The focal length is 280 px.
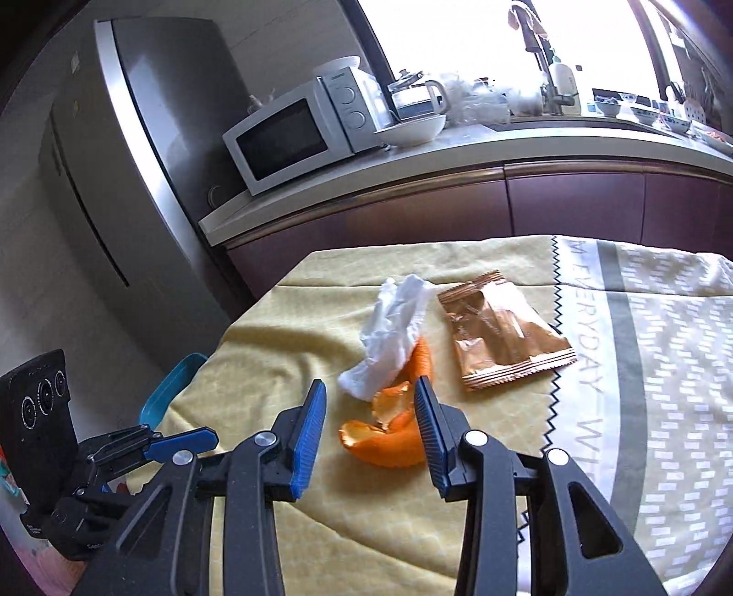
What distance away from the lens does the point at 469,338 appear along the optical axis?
0.653 ft

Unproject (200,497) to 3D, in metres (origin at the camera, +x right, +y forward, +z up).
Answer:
(-0.051, 0.062, -0.055)

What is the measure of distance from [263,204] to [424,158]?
1.317 feet

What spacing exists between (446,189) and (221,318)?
0.70 m

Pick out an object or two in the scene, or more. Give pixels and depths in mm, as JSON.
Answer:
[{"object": "orange peel", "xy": [385, 443], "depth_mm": 147}, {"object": "tissue", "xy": [394, 330], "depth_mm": 185}]

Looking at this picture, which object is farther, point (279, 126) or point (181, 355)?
point (181, 355)

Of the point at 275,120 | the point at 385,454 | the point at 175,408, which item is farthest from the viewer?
the point at 275,120

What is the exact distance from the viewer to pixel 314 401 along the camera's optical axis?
0.350 feet

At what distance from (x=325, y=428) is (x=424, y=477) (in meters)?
0.08

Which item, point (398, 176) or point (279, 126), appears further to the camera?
point (279, 126)

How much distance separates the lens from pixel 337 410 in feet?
0.67

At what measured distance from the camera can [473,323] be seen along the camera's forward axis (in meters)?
0.20

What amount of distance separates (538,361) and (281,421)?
6.52 inches

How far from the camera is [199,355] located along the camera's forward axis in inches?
17.63

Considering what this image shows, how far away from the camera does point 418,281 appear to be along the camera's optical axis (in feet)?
0.58

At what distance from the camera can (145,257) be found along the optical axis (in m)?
0.67

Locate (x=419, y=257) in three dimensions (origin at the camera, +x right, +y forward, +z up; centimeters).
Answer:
(6.1, 32.6, 7.2)

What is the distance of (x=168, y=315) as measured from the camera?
848 mm
